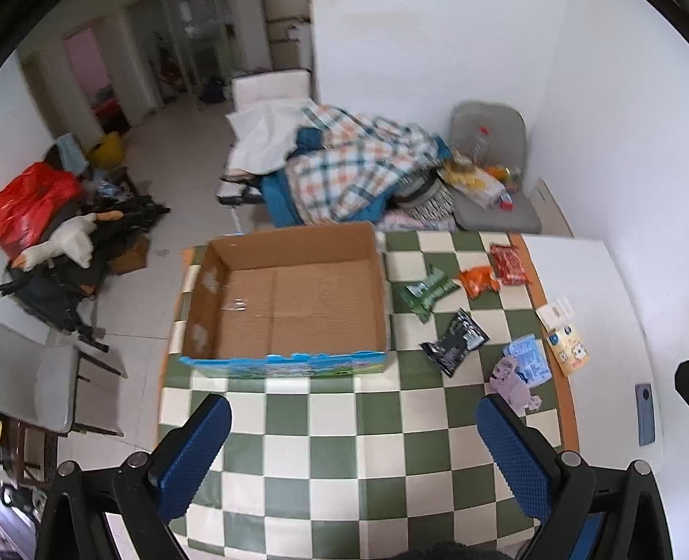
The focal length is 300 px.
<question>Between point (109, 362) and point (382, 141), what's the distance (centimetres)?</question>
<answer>It comes to 182.2 cm.</answer>
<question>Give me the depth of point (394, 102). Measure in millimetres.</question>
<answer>It's about 1116 mm away.</answer>
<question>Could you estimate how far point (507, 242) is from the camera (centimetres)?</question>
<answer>Somewhere near 65.3 cm.</answer>
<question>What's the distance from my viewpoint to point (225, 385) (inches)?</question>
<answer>Roughly 19.4 in from the viewpoint.</answer>
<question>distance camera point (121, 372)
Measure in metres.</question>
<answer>It's about 1.229 m away.</answer>
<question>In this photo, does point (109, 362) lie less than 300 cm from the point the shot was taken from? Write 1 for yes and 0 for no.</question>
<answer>1</answer>
